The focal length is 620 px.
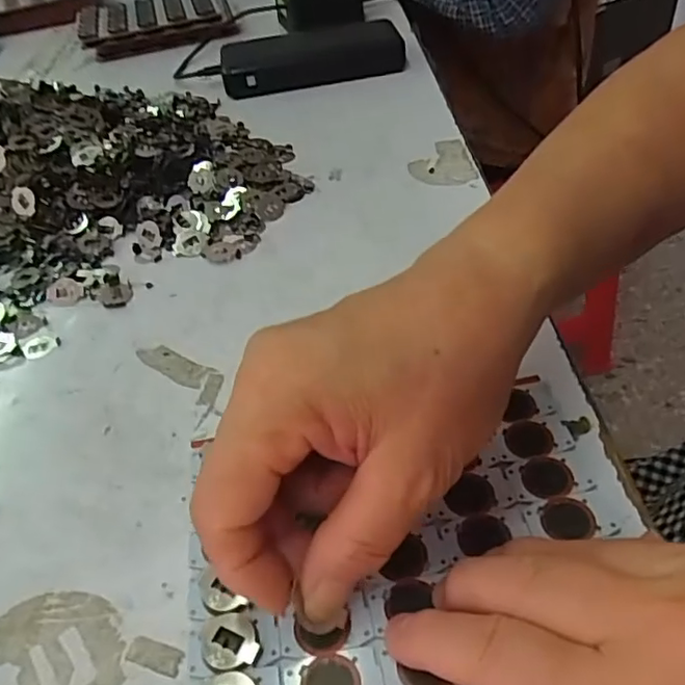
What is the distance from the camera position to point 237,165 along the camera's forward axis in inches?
15.96

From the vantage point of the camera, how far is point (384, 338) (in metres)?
0.169

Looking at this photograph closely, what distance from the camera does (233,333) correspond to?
0.311 metres

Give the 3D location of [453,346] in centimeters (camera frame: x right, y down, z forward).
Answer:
(3.1, 0.1, 17.0)

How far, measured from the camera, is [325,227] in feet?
1.237

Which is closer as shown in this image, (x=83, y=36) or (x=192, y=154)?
(x=192, y=154)

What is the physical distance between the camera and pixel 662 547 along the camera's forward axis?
0.156m

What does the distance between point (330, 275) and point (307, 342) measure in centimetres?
17.1

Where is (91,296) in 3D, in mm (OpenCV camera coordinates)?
(-138, -25, 341)

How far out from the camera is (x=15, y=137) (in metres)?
0.400

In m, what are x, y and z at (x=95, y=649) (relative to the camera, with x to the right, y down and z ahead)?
(-0.082, 0.102, 0.203)

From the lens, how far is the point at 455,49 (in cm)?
75.2

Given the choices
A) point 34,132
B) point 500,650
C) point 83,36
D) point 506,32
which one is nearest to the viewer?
point 500,650

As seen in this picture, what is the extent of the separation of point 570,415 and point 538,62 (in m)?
0.695

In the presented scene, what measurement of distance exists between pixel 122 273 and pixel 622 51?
6.581 feet

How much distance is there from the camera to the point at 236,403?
0.549ft

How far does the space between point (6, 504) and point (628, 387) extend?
122.0 centimetres

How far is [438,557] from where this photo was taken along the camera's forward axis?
0.211 meters

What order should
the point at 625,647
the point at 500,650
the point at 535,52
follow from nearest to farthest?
the point at 625,647, the point at 500,650, the point at 535,52

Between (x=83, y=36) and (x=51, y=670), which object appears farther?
(x=83, y=36)

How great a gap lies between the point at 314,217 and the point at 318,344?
0.225m

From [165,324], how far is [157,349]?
19 millimetres
